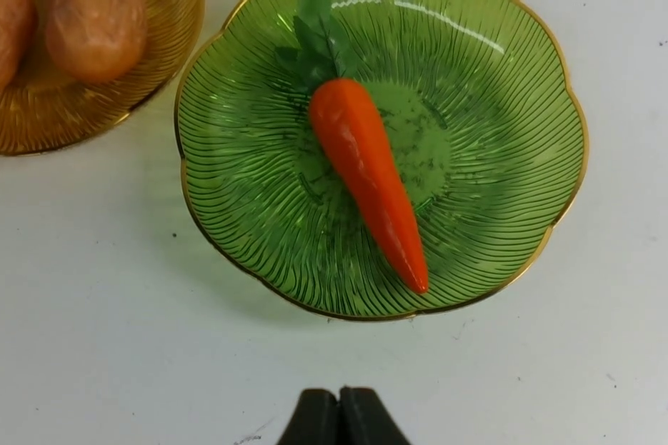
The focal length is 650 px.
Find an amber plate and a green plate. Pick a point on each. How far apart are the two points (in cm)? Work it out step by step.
Amber plate: at (53, 111), depth ≈ 40.3 cm
Green plate: at (462, 76), depth ≈ 41.3 cm
Difference in the image plane ≈ 25.8 cm
Depth difference = 41.3 − 40.3 = 1.0 cm
Distance = √(difference in the image plane² + depth difference²) = √(25.8² + 1.0²) = 25.8 cm
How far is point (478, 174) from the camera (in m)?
0.408
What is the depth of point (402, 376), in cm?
38.9
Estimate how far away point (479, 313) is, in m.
0.400
